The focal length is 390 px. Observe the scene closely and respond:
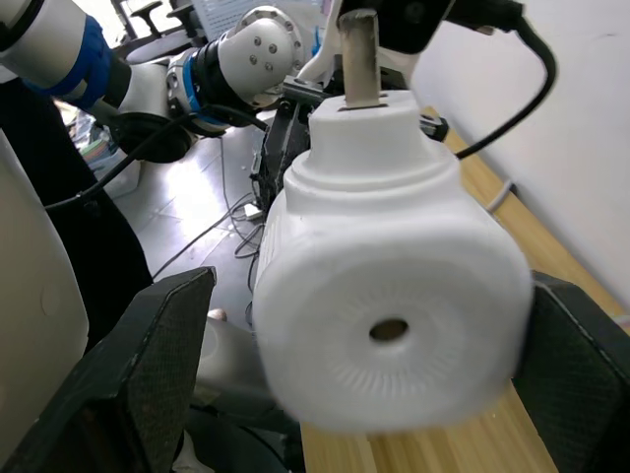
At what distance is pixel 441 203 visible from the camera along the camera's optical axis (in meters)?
0.073

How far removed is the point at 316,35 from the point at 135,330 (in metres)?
0.237

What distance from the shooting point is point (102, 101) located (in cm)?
28.9

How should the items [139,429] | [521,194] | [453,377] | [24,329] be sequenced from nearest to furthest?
[139,429] → [453,377] → [24,329] → [521,194]

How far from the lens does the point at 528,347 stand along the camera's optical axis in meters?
0.082

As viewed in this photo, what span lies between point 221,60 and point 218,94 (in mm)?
25

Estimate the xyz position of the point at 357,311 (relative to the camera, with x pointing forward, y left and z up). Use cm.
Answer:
(7.6, -0.8, -1.4)

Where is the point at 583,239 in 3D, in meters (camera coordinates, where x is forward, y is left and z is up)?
(0.373, -0.262, 0.000)

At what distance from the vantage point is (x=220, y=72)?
0.907ft

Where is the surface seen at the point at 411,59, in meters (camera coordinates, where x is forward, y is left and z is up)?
(0.174, -0.044, 0.083)

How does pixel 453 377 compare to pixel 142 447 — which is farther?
pixel 453 377

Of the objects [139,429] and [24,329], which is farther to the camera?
[24,329]

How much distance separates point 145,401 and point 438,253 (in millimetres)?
55

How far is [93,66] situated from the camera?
0.272m

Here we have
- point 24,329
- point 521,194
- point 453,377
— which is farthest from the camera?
point 521,194

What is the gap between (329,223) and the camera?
7.3 centimetres

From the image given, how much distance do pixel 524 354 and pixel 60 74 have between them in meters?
0.312

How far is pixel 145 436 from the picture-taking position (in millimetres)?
62

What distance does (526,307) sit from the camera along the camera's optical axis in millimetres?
77

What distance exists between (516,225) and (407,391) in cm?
39.6

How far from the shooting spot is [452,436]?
286 mm

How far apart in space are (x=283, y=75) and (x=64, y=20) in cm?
14.7

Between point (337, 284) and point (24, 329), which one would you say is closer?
point (337, 284)
